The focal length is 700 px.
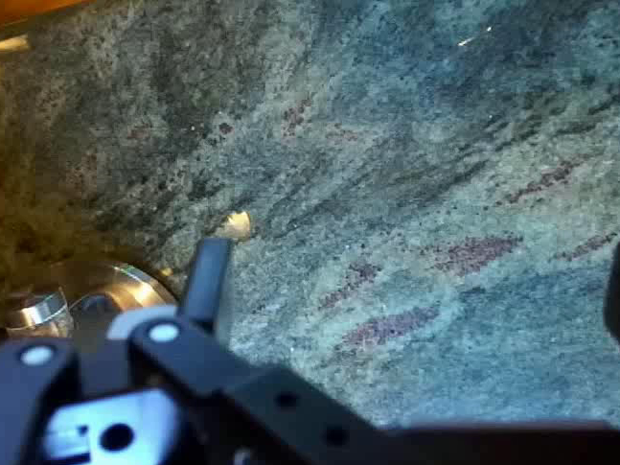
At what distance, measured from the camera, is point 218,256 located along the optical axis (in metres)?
0.147

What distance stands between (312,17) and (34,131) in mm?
262

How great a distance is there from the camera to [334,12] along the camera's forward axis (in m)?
0.529

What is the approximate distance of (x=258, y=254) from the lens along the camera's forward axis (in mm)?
585

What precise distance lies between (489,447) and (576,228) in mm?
473

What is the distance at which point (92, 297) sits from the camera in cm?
56.1

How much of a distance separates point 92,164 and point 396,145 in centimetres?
25.9

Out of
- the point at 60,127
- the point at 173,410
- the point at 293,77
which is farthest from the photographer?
the point at 60,127

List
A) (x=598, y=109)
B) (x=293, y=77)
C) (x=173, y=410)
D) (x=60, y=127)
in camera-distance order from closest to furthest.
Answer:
(x=173, y=410) → (x=598, y=109) → (x=293, y=77) → (x=60, y=127)

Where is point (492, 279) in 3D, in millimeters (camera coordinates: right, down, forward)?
(141, 36, 553)

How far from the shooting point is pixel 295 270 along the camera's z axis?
582 mm

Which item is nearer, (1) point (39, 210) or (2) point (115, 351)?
(2) point (115, 351)

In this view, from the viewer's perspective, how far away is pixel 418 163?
1.782 feet

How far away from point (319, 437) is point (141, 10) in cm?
53.1

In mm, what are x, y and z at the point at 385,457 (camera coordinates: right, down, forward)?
(8, 25, 81)

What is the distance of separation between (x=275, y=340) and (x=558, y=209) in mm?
250

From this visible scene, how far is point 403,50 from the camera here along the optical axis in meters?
0.526

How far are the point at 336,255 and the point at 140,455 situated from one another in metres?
0.458

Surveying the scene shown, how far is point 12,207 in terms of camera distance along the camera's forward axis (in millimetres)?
620

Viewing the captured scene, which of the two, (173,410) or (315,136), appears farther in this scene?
(315,136)

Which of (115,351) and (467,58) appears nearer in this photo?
(115,351)

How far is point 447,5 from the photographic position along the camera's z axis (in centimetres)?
51.3

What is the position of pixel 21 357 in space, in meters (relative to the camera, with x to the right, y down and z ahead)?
(-0.043, 0.019, 0.105)
